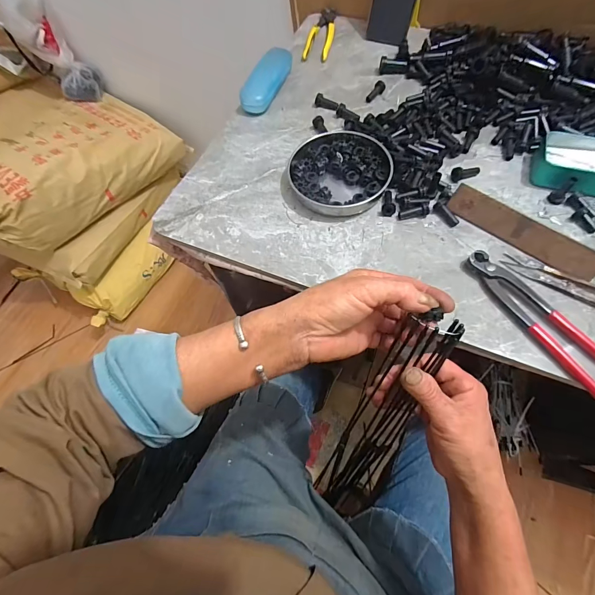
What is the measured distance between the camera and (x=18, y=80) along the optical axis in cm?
117.5

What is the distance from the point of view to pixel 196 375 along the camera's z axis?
25.4 cm

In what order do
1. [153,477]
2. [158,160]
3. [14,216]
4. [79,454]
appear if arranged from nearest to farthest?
[79,454], [14,216], [153,477], [158,160]

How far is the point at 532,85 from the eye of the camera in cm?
52.1

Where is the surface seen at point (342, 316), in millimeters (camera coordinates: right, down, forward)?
(33, 14, 249)

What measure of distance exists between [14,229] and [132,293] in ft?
1.393

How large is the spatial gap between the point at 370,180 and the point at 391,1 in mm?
412

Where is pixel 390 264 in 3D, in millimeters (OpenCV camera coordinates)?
(116, -41, 415)

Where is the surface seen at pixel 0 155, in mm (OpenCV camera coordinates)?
(-792, -380, 891)

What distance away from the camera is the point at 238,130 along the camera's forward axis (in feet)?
1.807

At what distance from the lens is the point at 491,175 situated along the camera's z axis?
47.2cm

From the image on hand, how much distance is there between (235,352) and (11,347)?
1.578m

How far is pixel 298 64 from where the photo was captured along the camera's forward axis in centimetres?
63.0

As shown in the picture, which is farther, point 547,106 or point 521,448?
point 521,448

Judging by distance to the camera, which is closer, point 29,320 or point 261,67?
point 261,67

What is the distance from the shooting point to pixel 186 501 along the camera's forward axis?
485 mm

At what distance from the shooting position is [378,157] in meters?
0.473

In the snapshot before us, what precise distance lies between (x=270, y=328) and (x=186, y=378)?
0.073 metres

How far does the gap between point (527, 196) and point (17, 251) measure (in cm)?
166.9

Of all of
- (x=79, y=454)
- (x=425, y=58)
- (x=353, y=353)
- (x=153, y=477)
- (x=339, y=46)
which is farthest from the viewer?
(x=153, y=477)

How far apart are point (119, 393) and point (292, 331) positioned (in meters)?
0.134

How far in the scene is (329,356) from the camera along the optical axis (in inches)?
10.64

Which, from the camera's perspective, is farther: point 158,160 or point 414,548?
point 158,160
